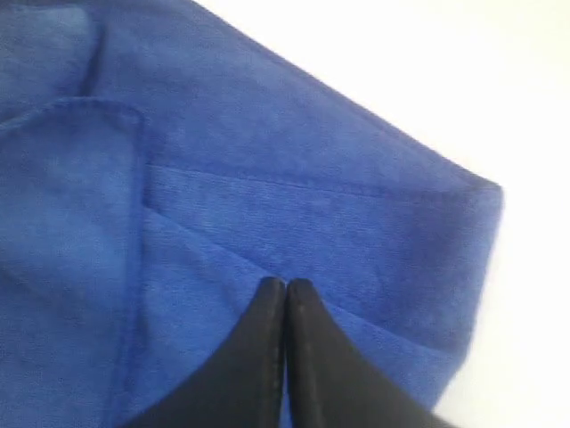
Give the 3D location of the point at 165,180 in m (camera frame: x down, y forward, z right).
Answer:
(-0.007, 0.212, -0.057)

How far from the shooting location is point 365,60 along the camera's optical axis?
0.226 meters

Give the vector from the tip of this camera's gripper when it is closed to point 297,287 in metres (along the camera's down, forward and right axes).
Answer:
(-0.009, -0.012, 0.004)

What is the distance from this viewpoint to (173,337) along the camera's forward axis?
20.0 cm

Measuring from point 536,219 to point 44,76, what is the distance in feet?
0.825

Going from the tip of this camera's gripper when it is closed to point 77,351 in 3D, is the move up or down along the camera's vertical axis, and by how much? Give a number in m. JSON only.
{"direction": "down", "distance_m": 0.039}

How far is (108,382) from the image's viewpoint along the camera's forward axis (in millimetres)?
201

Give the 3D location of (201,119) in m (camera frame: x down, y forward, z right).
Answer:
(-0.037, 0.216, -0.041)

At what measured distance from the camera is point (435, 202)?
0.215 m

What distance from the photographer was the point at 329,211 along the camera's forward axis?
21.3 centimetres

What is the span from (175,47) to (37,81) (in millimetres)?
67

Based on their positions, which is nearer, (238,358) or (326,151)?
(238,358)

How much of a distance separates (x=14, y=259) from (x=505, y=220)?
0.234 m

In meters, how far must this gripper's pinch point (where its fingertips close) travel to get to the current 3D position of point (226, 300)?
0.089

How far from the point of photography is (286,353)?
100mm

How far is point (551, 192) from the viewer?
22.4cm

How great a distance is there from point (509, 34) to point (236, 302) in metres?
0.195

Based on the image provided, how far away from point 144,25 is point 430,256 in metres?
0.181

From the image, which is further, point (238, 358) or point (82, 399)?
point (82, 399)

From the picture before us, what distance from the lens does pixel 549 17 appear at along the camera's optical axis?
9.18 inches

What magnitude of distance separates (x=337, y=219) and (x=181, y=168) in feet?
0.263

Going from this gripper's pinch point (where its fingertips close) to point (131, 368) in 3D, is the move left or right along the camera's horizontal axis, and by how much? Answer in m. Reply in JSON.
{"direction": "left", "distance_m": 0.069}

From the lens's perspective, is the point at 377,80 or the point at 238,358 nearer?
the point at 238,358

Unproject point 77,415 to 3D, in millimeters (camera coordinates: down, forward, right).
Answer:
(100, 200, -93)

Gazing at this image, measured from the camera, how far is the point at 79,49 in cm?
21.6
